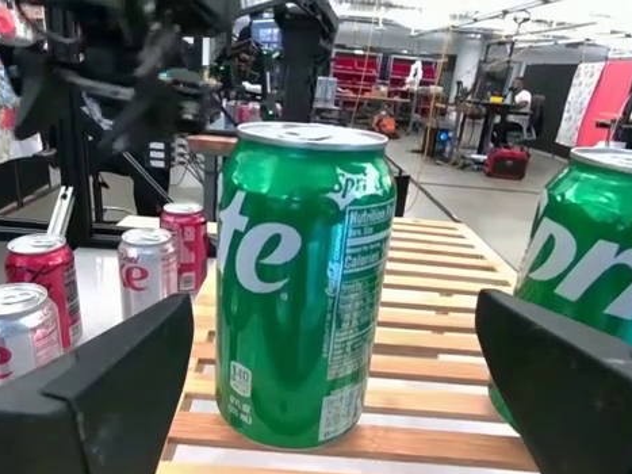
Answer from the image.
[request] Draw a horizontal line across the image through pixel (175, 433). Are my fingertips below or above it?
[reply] Above
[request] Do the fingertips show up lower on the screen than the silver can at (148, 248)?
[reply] Yes
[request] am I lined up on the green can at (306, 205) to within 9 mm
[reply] No
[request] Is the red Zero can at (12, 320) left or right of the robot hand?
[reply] left
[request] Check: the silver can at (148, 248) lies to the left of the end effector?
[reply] Yes
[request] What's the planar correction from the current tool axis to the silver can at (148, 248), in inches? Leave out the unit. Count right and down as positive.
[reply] (-6.9, 4.8)
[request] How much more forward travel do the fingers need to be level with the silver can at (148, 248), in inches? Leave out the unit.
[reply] 14.4
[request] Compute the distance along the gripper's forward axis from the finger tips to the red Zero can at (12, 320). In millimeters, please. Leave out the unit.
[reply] 205
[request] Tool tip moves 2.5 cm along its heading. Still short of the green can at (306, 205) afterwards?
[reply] Yes
